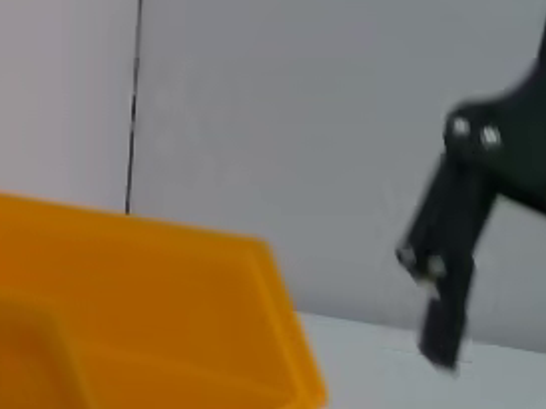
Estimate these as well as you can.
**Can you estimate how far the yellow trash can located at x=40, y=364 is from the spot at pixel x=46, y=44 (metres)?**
0.423

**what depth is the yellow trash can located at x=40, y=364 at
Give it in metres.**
0.404

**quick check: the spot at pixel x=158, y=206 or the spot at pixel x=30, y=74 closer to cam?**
spot at pixel x=30, y=74

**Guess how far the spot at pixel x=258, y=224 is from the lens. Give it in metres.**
0.891

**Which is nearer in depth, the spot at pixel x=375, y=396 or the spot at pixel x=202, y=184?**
spot at pixel x=375, y=396

